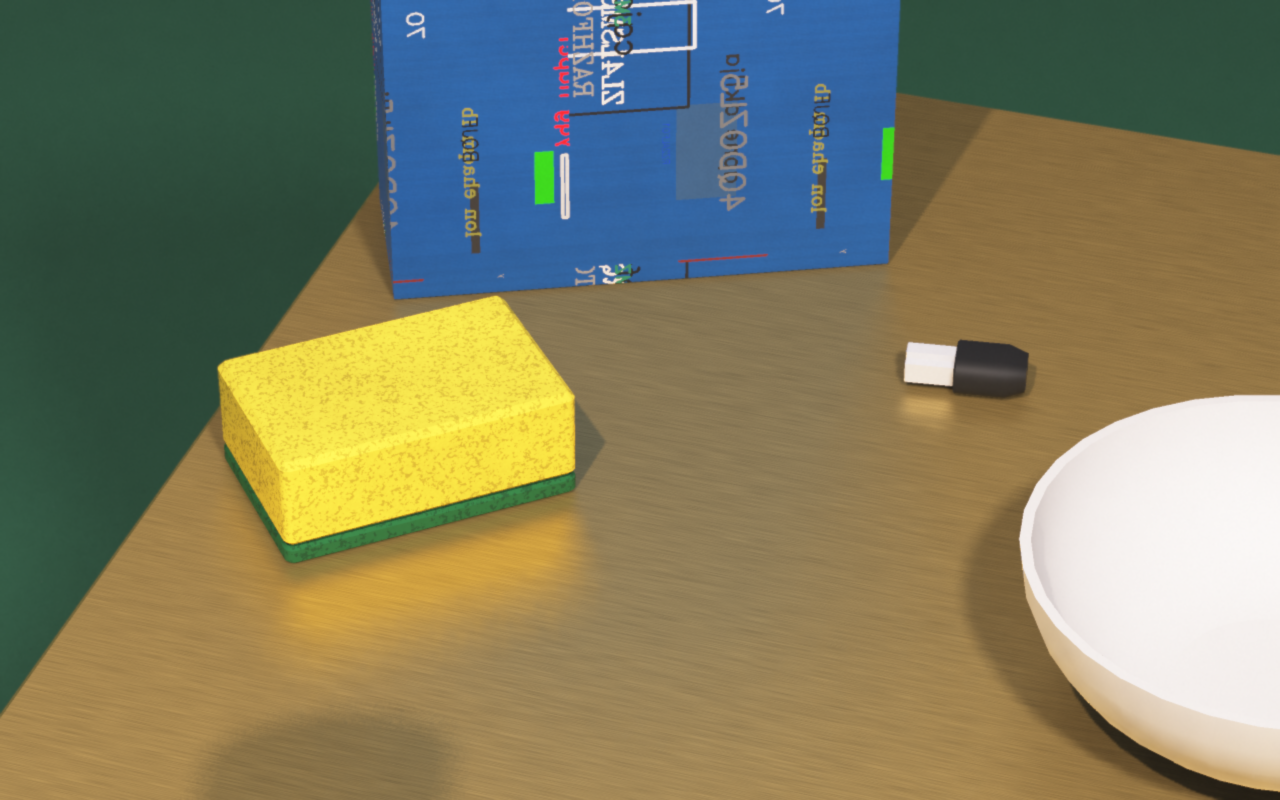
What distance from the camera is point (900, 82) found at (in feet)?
8.461

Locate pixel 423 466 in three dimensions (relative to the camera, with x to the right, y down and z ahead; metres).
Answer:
(-0.062, 0.019, 1.098)

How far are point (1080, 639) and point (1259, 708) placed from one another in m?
0.076

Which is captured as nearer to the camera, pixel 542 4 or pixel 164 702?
pixel 164 702

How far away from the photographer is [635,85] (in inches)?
46.24

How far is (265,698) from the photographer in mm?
1050

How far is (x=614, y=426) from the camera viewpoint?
1154mm

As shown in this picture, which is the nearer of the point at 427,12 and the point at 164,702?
the point at 164,702

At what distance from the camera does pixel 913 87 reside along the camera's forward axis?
2574mm

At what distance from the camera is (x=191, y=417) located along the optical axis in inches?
89.10

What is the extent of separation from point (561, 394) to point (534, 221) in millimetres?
107

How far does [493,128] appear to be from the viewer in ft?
3.861

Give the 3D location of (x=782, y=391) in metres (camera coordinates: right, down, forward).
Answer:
(0.044, -0.003, 1.169)

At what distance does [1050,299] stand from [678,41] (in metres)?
0.148

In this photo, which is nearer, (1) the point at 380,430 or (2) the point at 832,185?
(1) the point at 380,430

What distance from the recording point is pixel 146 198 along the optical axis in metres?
2.460

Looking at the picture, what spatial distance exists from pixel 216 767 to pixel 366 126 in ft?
5.030
